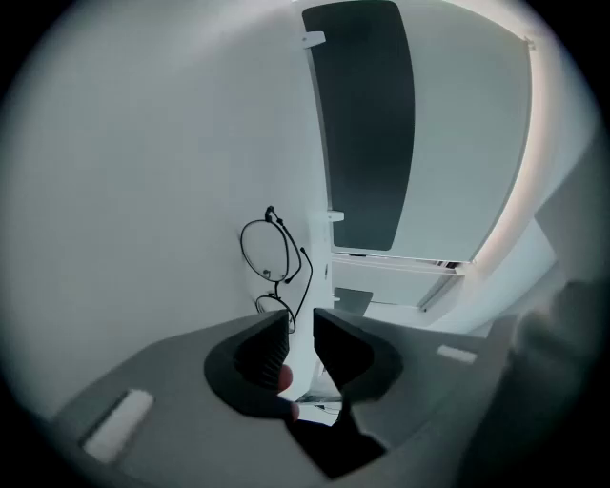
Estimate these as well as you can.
Check whether pixel x=198, y=132 lies at a greater depth than pixel x=235, y=122. -> no
Check whether pixel x=188, y=251 lies at a greater depth than pixel x=363, y=216. -> no
Check whether pixel x=258, y=160 lies at a greater depth than pixel x=351, y=150. -> no
Tell me how far it is between pixel x=258, y=160 and pixel x=351, y=150. In meters, please. -> ~0.338 m
What is the Euclidean distance between pixel x=229, y=168 and pixel x=363, y=216 (meters)? -> ~0.469 m
Please estimate how far pixel x=188, y=251 lies from pixel x=235, y=122. In meters, please. -> ~0.103 m
How far into the scene is pixel x=229, y=168, counting from the camera (meters)? -> ~0.093 m
